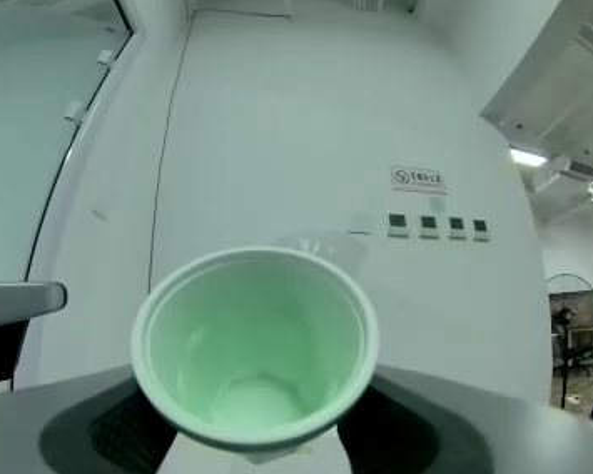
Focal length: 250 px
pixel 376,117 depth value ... 115.9 cm
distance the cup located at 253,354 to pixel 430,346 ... 96.7 cm
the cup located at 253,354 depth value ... 10.8 cm
